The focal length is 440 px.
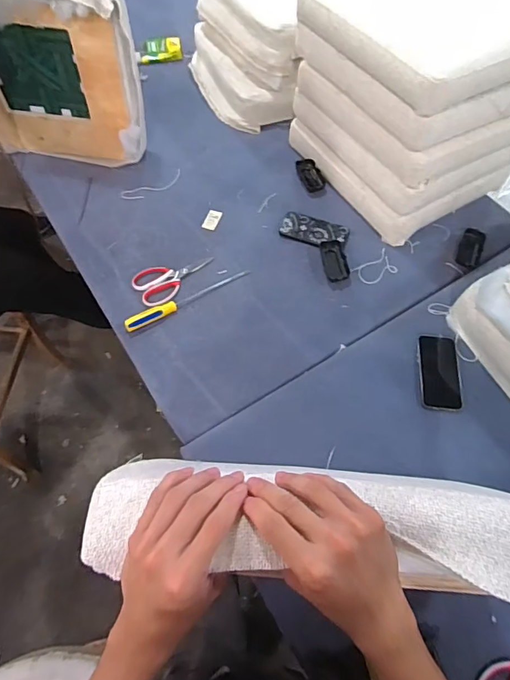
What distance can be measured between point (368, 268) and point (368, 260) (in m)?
0.022

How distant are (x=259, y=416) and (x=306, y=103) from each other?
81.7cm

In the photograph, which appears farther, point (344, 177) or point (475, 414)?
point (344, 177)

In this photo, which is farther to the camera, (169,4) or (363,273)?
(169,4)

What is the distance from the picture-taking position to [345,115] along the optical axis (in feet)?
3.380

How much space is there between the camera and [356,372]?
2.952 feet

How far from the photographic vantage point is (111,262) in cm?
103.0

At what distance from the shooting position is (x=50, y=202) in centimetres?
115.0

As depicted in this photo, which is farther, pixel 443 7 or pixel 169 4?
pixel 169 4

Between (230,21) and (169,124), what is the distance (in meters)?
0.348

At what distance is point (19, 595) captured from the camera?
139.7 centimetres

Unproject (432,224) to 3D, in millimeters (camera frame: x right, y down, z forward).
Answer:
(460, -298, 1137)

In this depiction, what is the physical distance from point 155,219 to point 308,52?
1.768 feet

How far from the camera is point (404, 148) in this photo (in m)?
0.918

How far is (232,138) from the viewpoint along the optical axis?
4.251 feet

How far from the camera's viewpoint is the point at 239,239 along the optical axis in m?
1.104

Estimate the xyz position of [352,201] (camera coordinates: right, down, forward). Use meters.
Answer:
(0.250, -0.354, 1.124)

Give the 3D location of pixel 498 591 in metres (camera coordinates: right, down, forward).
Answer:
(0.193, 0.199, 0.348)

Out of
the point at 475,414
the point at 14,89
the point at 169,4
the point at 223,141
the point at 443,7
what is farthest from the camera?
the point at 169,4

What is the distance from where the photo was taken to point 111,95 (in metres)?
1.068

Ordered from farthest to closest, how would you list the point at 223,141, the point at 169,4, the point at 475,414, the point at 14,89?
1. the point at 169,4
2. the point at 223,141
3. the point at 14,89
4. the point at 475,414

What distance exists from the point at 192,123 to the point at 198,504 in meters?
1.243

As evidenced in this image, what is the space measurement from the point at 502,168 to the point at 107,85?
99.7 centimetres
